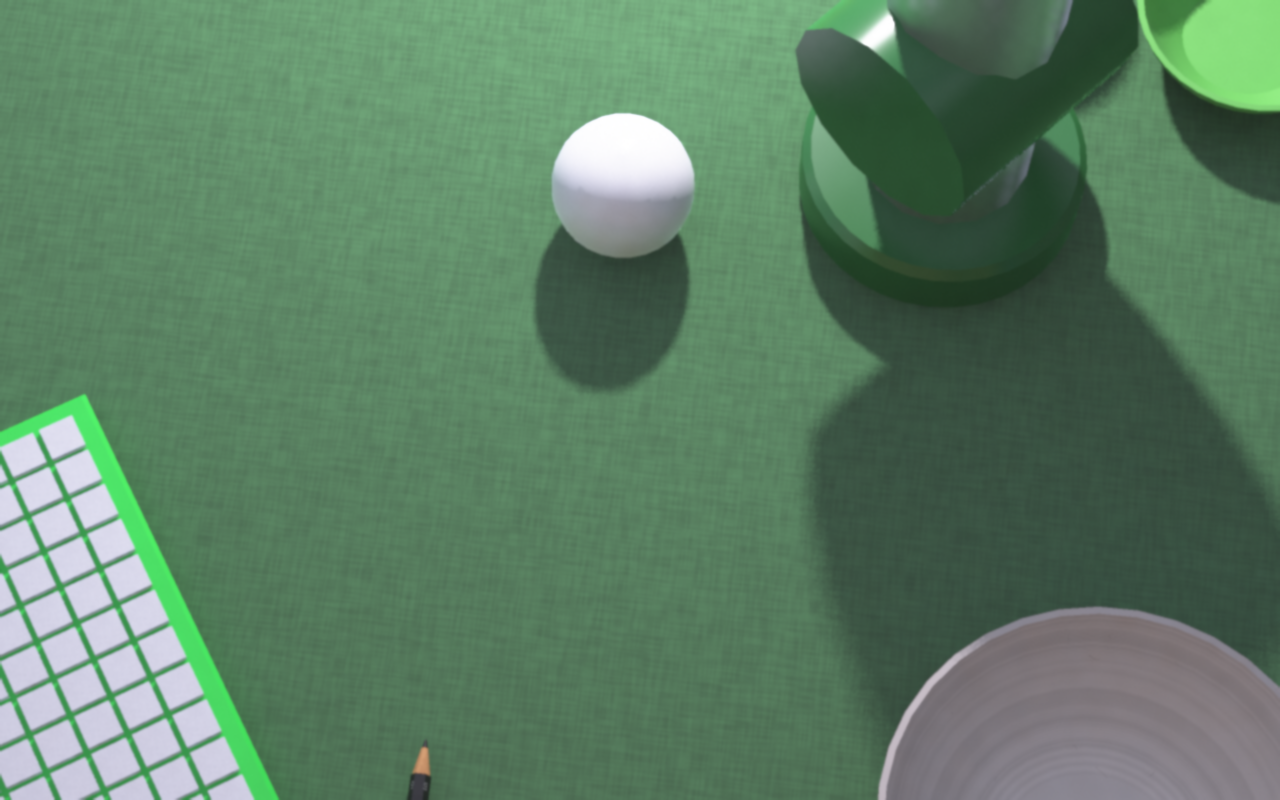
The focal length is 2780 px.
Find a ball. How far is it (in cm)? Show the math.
Pixel: (623, 186)
Edges: (623, 114), (623, 257)
Size in the image = 257 - 114 = 143 px
Actual size ~ 6.6 cm
Depth = focal length * actual size / size in the image = 2780 * 6.6 / 143 = 128.3 cm
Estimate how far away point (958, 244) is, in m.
1.280
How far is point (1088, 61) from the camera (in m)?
1.194
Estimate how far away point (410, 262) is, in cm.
131.5
